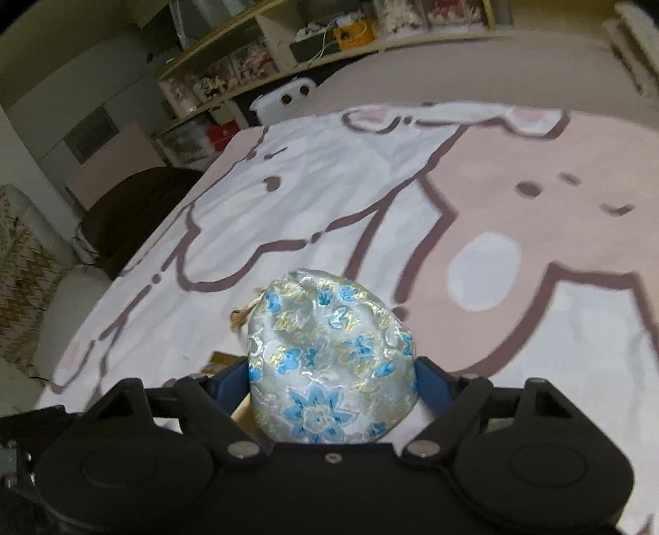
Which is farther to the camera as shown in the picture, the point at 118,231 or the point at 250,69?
the point at 250,69

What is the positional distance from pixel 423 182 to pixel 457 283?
4.53 inches

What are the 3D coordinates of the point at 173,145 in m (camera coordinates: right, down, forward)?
(-0.933, -0.795, 1.434)

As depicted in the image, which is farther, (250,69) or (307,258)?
(250,69)

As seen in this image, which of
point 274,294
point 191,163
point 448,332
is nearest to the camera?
point 274,294

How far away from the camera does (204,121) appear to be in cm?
126.4

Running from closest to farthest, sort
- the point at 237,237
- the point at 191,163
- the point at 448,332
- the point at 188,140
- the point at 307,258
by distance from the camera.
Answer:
the point at 448,332 < the point at 307,258 < the point at 237,237 < the point at 188,140 < the point at 191,163

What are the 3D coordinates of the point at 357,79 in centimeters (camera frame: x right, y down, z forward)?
(4.6, -45.3, 56.2)

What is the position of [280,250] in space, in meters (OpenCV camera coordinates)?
(-0.050, -0.031, 0.265)

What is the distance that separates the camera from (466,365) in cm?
15.4

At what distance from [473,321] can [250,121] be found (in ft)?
4.264

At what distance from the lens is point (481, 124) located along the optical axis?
0.929 feet

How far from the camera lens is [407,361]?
0.123 m

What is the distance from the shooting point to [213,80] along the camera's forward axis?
1093mm

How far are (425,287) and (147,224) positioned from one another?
100.9cm

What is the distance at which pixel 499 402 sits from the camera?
0.079 metres

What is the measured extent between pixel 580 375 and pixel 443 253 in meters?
0.122

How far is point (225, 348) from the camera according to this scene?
21.8 cm

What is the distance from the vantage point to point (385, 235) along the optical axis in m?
0.232

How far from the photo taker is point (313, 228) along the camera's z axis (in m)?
0.268

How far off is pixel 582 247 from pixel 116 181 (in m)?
1.791

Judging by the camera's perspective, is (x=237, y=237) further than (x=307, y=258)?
Yes

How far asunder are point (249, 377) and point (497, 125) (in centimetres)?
34.1
